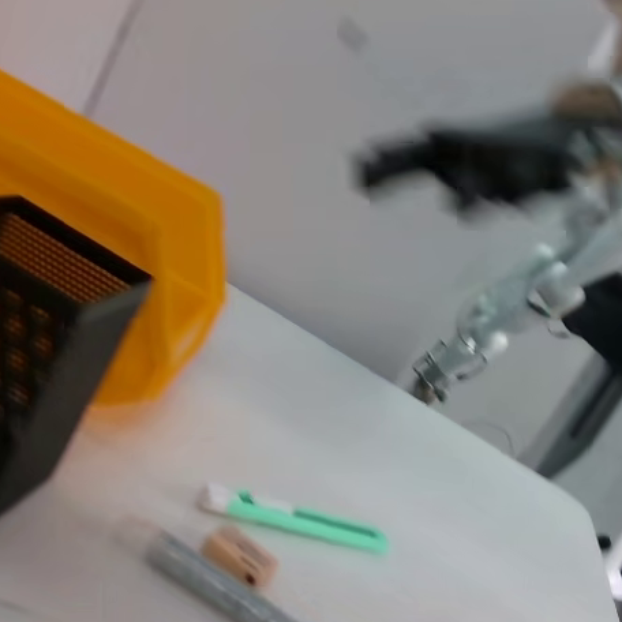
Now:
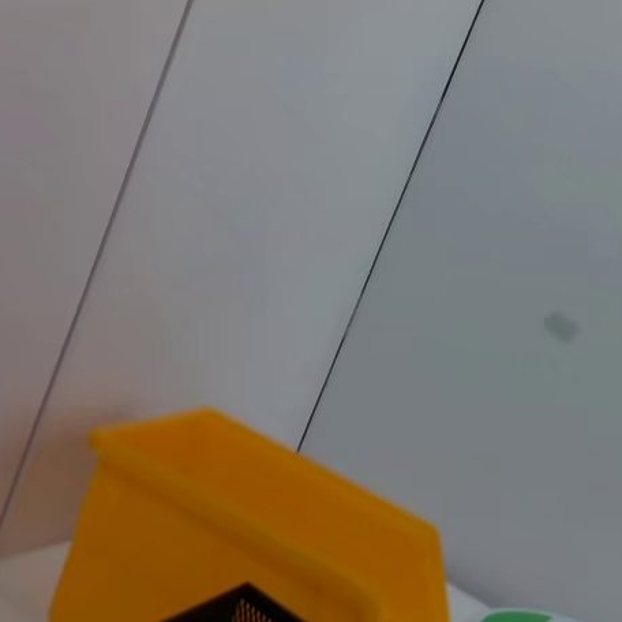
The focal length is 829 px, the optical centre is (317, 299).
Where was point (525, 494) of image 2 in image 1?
[302, 205]
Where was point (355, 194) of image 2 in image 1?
out of view
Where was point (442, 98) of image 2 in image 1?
out of view
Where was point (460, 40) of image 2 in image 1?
out of view
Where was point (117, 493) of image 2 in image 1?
out of view
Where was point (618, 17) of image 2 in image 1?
out of view
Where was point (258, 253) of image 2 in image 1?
out of view
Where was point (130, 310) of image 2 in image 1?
out of view
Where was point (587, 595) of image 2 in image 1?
[345, 298]
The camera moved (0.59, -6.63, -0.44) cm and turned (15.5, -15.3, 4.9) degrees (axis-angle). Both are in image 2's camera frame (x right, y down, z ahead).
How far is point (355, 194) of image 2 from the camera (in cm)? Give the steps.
Same point in image 1: out of view, so can't triangulate
Depth ≈ 74.3 cm
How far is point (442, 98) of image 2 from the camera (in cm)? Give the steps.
Same point in image 1: out of view, so can't triangulate
Depth ≈ 81.9 cm
